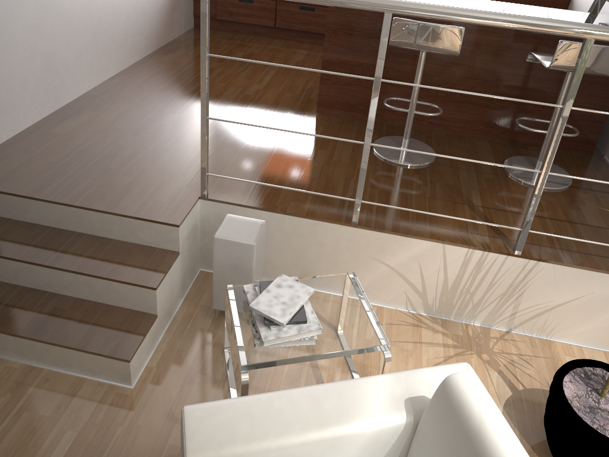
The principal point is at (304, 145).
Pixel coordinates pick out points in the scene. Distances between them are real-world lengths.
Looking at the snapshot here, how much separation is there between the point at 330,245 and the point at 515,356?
993 mm

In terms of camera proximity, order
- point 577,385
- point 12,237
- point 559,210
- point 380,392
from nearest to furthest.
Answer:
1. point 380,392
2. point 577,385
3. point 12,237
4. point 559,210

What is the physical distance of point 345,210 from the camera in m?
2.57

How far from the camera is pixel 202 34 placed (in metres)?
2.22

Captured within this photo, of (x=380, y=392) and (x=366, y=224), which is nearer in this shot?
(x=380, y=392)

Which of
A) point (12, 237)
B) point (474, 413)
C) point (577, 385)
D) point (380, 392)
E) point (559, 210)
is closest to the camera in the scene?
point (474, 413)

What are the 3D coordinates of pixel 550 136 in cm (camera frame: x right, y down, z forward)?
(141, -5, 299)

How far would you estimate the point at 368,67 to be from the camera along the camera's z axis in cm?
344

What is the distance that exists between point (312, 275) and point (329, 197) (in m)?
0.40

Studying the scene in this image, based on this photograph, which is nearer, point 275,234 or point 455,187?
point 275,234

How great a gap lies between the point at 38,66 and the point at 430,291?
253cm

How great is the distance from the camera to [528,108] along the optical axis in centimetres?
336

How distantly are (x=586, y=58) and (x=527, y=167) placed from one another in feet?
4.15

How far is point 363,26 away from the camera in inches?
131

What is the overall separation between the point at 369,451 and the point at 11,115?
2543 mm

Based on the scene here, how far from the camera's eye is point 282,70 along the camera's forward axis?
14.4 feet

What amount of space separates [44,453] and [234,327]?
786 millimetres

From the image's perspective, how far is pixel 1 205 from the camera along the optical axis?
249 centimetres

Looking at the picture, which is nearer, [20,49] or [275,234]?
[275,234]

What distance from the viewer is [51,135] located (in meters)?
2.99

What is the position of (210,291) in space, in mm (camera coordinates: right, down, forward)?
(-471, 738, 2620)

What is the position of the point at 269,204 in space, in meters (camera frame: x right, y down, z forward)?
(-0.17, 0.29, 2.56)

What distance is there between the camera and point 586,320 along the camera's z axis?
8.05 ft
